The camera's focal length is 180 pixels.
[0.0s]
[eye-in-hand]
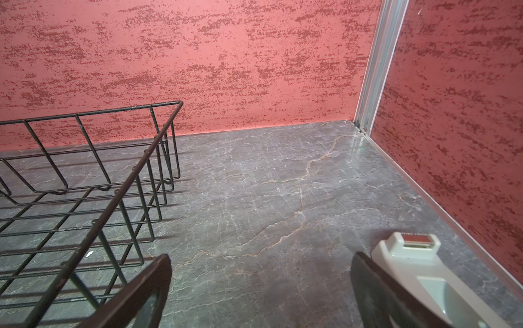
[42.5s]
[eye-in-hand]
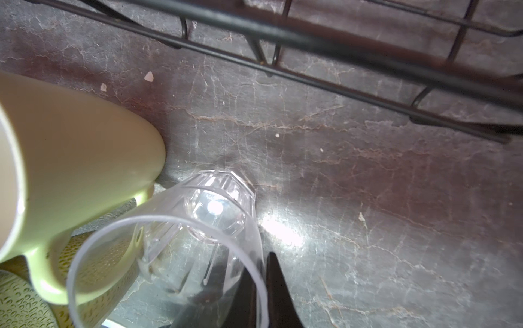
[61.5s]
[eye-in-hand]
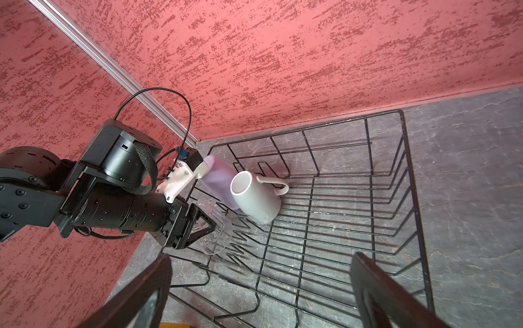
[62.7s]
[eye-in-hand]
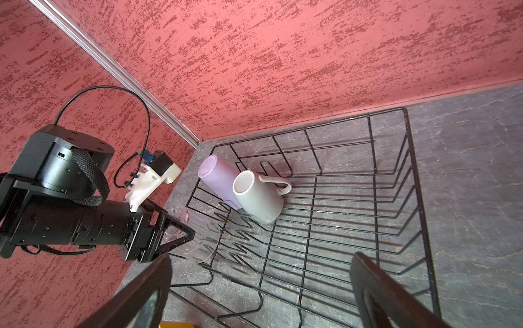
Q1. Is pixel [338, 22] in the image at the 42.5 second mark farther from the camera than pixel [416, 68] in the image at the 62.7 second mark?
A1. No

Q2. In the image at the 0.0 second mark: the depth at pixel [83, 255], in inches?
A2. Approximately 4.0 inches

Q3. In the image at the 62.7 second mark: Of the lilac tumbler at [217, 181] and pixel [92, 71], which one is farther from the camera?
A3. Pixel [92, 71]

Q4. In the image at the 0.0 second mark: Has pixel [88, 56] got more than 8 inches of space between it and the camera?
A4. Yes

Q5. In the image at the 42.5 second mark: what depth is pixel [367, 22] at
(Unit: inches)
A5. Approximately 5.4 inches

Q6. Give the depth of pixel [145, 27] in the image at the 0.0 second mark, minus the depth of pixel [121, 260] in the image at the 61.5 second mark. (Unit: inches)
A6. -12.7 inches

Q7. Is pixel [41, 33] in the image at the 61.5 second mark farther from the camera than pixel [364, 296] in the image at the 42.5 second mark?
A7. Yes

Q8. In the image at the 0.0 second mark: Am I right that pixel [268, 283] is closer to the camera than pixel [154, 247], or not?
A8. Yes

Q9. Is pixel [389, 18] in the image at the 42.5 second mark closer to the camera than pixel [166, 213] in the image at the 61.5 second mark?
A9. Yes

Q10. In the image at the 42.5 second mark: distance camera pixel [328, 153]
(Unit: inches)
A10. Approximately 6.0 inches

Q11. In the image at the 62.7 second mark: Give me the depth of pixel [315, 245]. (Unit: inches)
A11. Approximately 14.0 inches

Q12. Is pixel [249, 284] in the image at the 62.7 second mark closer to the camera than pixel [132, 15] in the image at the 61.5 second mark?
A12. Yes

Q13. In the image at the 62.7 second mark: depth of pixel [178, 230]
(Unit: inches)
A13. Approximately 12.5 inches

